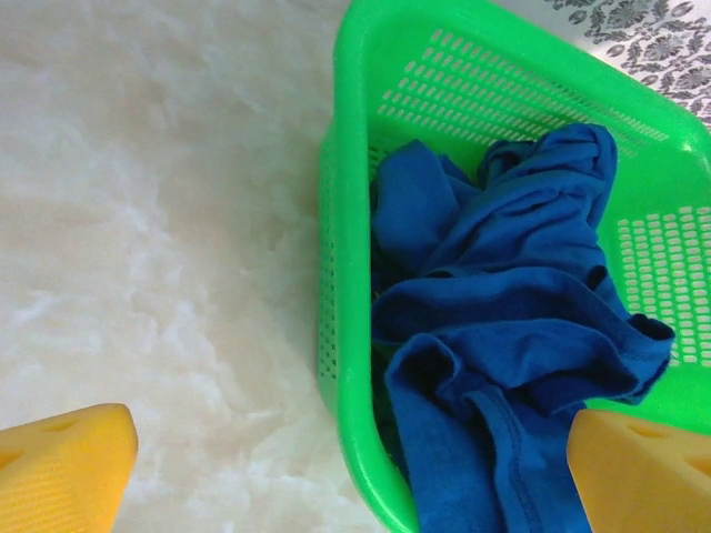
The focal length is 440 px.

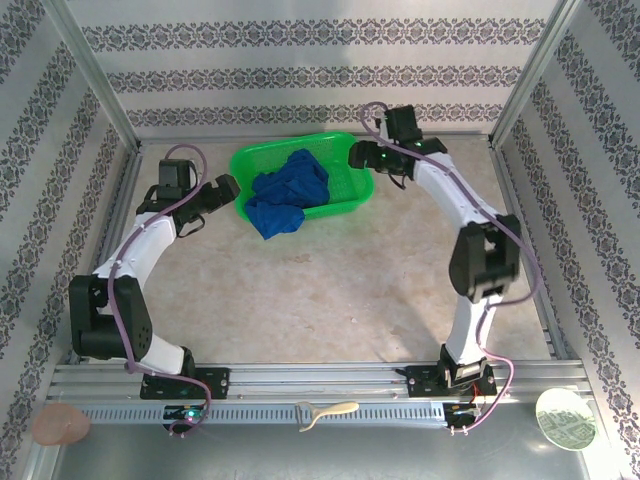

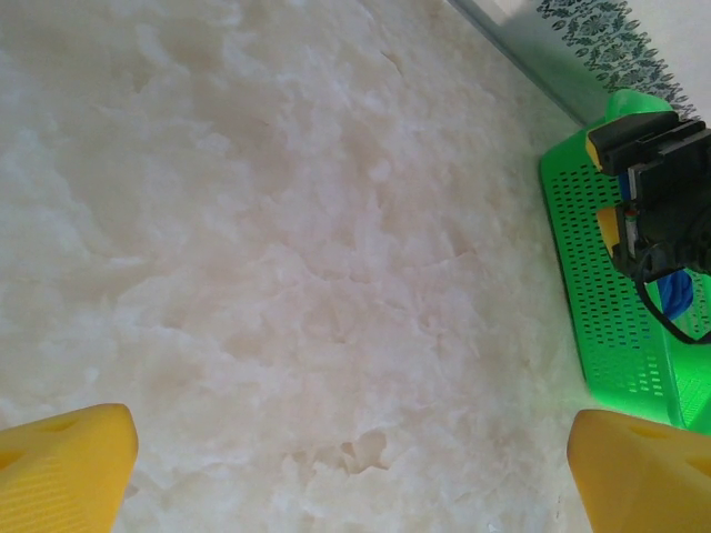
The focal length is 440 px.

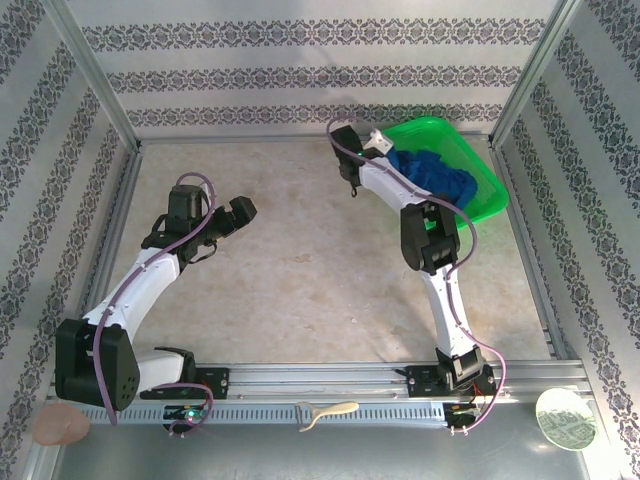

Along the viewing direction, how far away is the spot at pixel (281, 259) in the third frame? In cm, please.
27.2 cm.
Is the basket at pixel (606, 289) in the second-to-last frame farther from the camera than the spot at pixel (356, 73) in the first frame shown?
Yes.
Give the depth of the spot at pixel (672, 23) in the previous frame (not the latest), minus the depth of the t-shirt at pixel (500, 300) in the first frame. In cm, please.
26.8 cm.
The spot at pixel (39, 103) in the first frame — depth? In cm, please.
20.7 cm.
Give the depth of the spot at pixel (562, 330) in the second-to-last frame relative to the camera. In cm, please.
48.9 cm.
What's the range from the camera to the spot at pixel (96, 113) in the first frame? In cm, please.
21.9 cm.
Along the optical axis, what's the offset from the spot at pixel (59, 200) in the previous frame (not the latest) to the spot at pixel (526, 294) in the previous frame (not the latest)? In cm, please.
24.9 cm.
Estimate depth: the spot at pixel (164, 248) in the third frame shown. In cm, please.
22.8 cm.
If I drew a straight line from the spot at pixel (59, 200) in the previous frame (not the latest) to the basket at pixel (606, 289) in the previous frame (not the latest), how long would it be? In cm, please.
48.5 cm.
